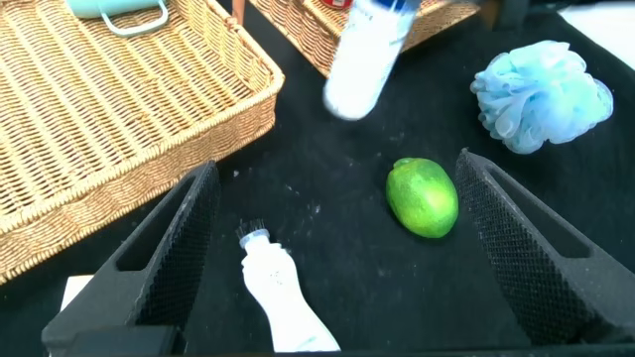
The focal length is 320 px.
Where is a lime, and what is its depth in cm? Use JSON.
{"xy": [422, 197], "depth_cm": 29.4}
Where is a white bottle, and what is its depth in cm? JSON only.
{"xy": [380, 18], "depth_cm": 23.6}
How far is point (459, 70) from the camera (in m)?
0.476
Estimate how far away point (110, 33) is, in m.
0.367
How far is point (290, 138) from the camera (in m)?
0.360
